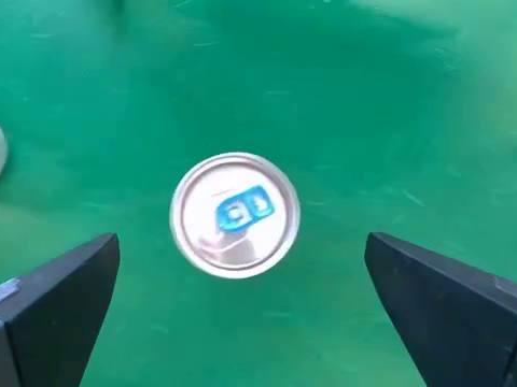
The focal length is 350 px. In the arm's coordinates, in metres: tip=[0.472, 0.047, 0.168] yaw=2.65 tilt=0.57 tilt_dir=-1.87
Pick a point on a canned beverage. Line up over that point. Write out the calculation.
Canned beverage: pixel (235, 213)
Going straight down, the gripper lands at: (254, 255)
Error right in the image ~ -0.008 m
Error up in the image ~ 0.017 m
Image right, in the arm's axes = (cos(yaw), sin(yaw)) = (cos(2.65), sin(2.65)) = (-0.882, 0.472)
Image up, in the arm's axes = (-sin(yaw), cos(yaw)) = (-0.472, -0.882)
Move = error right * image right + error up * image up = -0.008 * (-0.882, 0.472) + 0.017 * (-0.472, -0.882) = (-0.001, -0.019) m
New position = tip + move = (0.472, 0.047) + (-0.001, -0.019) = (0.471, 0.028) m
Distance to move = sqrt((-0.001)**2 + (-0.019)**2) = 0.019 m
Already lined up (within 0.02 m)? 0.019 < 0.02, so yes
